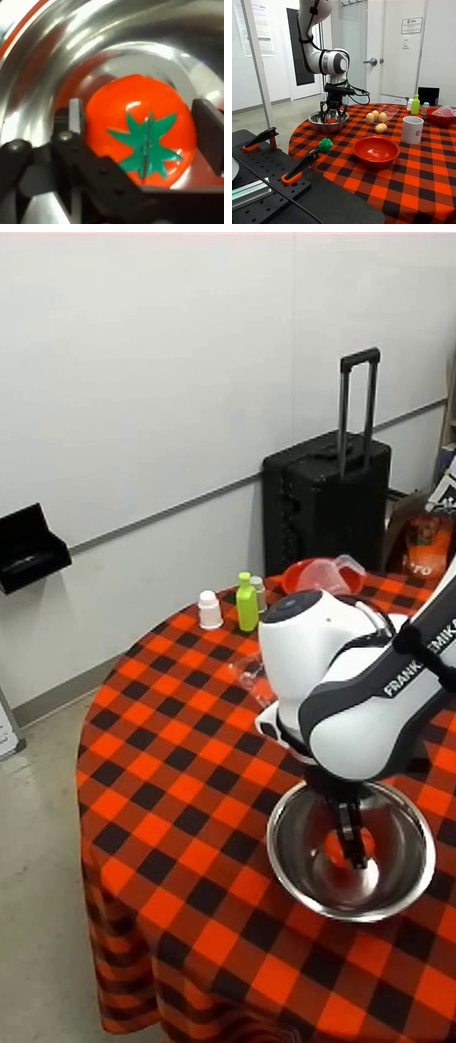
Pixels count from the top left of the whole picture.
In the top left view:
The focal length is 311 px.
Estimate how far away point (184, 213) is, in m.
0.089
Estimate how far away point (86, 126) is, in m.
0.155
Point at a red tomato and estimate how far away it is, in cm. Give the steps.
Position in the image: (147, 116)
Edges: (95, 93), (191, 162)
Size in pixels = √((191 − 95)² + (162 − 93)²) = 118 px
True size ≈ 5.7 cm
Distance = focal length × true size ÷ size in pixels = 311 × 5.7 ÷ 118 = 15.0 cm
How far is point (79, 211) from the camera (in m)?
0.106
